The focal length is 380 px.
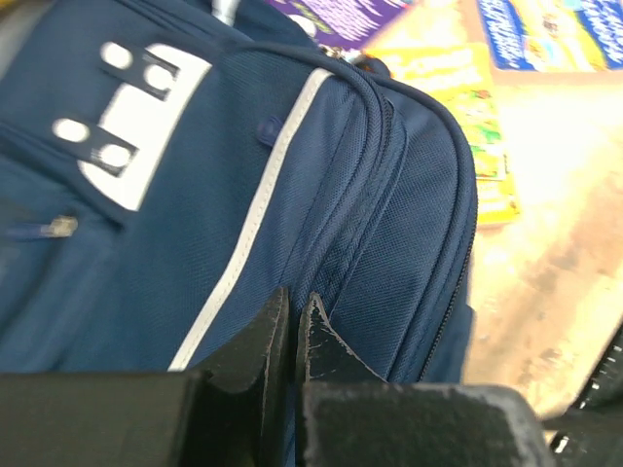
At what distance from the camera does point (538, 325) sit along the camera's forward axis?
14.85 inches

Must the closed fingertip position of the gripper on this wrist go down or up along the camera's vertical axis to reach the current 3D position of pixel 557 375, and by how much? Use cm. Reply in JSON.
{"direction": "down", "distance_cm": 11.2}

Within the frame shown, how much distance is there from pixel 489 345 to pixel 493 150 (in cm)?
19.6

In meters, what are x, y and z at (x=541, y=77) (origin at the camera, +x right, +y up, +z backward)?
(0.259, 0.184, -0.434)

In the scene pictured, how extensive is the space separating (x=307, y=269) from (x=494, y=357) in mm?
306

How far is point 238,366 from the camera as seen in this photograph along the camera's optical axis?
0.078 meters

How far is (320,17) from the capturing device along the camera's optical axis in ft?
1.273

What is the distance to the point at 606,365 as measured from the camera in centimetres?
37.9

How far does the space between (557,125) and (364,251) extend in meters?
0.414

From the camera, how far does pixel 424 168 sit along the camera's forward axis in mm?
157

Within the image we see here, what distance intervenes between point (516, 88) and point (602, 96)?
0.380 feet

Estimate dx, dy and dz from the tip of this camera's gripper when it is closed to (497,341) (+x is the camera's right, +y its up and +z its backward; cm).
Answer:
(18.4, -7.7, -21.9)

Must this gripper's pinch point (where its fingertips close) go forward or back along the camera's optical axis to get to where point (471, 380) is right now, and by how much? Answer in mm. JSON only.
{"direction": "forward", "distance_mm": 206}

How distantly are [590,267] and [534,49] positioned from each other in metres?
0.252

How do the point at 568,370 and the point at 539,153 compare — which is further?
the point at 539,153

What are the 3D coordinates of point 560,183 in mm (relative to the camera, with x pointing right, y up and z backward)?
(271, 60, -420)

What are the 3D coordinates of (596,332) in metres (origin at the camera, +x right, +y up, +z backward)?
(0.286, -0.098, -0.386)

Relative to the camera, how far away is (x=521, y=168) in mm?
416

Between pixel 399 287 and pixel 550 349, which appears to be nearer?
pixel 399 287

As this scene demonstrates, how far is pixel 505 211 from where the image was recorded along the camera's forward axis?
37.7 cm

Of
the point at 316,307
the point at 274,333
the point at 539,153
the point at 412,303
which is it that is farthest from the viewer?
the point at 539,153

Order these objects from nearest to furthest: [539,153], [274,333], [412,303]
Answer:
[274,333] → [412,303] → [539,153]

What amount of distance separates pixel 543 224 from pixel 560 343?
12.4 centimetres

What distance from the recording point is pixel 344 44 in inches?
15.20

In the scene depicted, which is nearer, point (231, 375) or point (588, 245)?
point (231, 375)

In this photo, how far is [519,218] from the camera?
401 millimetres

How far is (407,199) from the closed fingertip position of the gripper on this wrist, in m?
0.060
